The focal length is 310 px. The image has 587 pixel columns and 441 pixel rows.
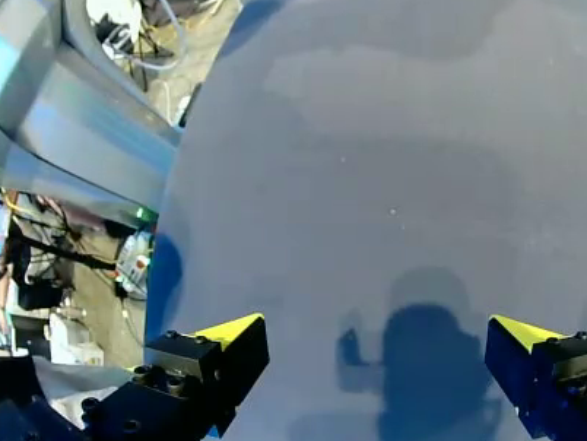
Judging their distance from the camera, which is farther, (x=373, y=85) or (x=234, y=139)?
(x=234, y=139)

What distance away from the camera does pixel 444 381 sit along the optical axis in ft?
0.715

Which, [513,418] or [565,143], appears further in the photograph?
[565,143]

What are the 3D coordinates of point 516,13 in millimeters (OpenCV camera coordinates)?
(276, -284, 260)

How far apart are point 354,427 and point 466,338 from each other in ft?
0.449

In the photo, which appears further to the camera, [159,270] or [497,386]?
[159,270]

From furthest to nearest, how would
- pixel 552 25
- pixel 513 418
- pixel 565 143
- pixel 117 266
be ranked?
pixel 117 266, pixel 552 25, pixel 565 143, pixel 513 418

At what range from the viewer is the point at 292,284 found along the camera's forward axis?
0.299m

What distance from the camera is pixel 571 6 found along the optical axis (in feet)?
0.728

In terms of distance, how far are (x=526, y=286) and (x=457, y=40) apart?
29.6 cm

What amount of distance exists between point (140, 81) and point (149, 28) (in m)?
0.881

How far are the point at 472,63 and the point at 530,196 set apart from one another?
0.171 m

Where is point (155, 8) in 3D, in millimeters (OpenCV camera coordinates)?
(-1534, -1982, 2286)

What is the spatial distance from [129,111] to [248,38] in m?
0.361

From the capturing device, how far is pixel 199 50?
1839 millimetres

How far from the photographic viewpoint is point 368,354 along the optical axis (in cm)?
25.3

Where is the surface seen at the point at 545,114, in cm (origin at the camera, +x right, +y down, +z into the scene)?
(25.3, -11.2, 22.4)

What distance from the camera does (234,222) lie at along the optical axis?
0.346 m

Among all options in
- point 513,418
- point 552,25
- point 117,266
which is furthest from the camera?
point 117,266

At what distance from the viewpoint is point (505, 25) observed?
0.263 metres

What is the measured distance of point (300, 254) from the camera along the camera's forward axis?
0.303m

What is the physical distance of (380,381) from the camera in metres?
0.242

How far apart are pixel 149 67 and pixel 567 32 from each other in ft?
7.971
